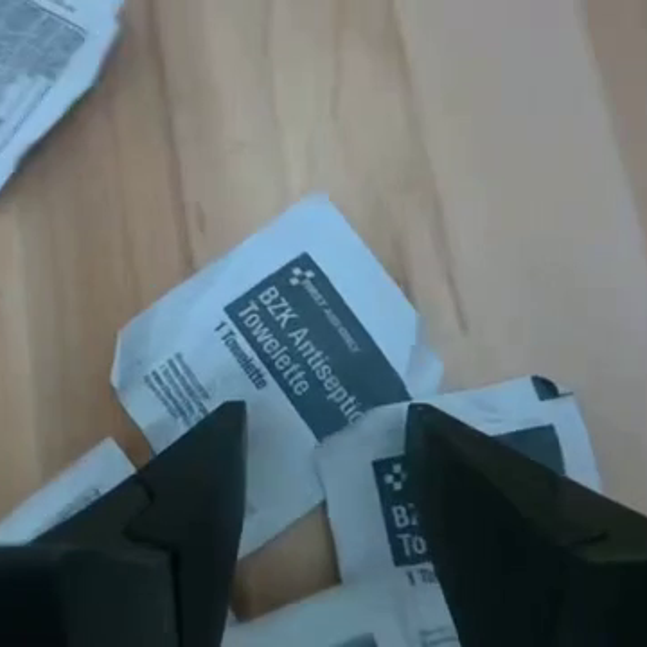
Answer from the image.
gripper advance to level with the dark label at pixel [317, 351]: 1.1 centimetres
